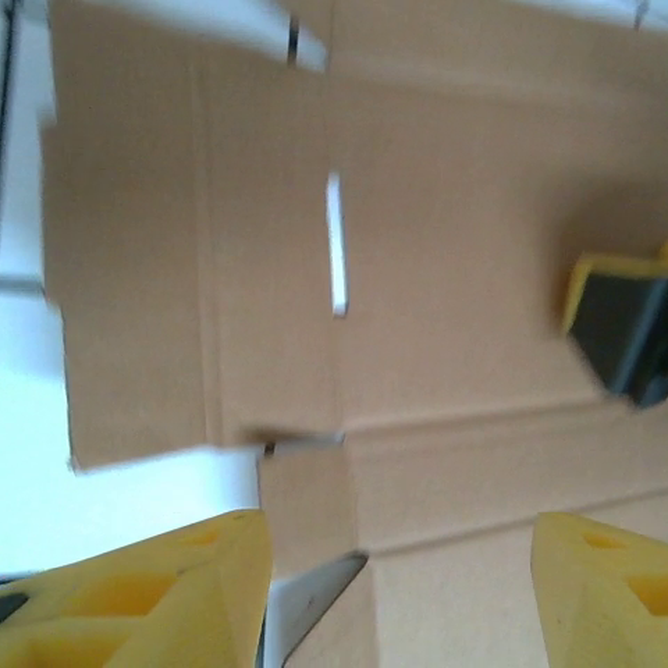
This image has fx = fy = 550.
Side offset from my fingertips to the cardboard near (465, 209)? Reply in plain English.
The arm's lateral step to align the jaws with the cardboard near (465, 209) is 3.2 centimetres right.
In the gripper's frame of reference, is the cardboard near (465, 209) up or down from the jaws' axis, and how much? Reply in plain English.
To bring the jaws onto the cardboard near (465, 209) vertically in the wrist view, the gripper should travel 1.0 centimetres up.
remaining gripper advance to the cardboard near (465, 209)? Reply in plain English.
Along the tool axis, the cardboard near (465, 209) sits beyond the tool tip by 19.4 centimetres.
